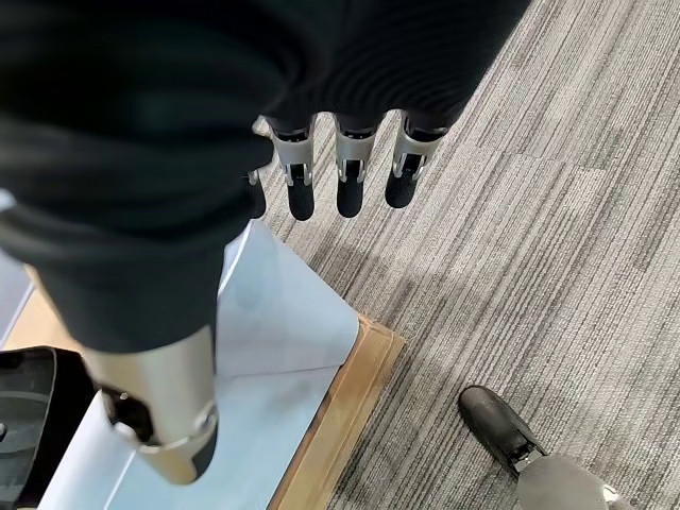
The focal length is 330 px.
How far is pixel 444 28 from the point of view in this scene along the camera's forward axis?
0.061m

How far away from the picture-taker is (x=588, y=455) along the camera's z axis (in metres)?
0.466

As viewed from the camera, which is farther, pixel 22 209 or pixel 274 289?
pixel 274 289

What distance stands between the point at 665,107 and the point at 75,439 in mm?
858

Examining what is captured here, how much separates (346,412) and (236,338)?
12.60 inches

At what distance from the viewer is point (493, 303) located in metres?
0.556

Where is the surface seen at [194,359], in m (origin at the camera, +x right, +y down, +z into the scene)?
(-0.028, 0.019, 0.073)

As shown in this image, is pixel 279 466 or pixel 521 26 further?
pixel 521 26

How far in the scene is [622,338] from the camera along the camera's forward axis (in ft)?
1.603

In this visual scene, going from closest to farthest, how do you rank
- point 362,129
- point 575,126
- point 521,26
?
1. point 362,129
2. point 575,126
3. point 521,26

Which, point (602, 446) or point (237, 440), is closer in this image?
point (237, 440)

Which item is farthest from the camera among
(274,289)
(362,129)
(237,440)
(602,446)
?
(602,446)

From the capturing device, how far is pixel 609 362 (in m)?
0.486

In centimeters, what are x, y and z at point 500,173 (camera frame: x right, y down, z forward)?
(32.5, -17.9, 61.6)

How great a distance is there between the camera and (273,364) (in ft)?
0.799

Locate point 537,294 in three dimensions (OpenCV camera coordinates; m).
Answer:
(0.342, 0.037, 0.539)

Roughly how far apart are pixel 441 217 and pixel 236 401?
0.532 metres

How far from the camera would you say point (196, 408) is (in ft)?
0.262

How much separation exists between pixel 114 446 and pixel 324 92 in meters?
0.152

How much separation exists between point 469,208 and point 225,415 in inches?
22.00

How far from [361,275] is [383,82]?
595 mm

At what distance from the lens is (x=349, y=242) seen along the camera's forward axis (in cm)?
70.1

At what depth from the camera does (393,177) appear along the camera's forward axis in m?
0.158
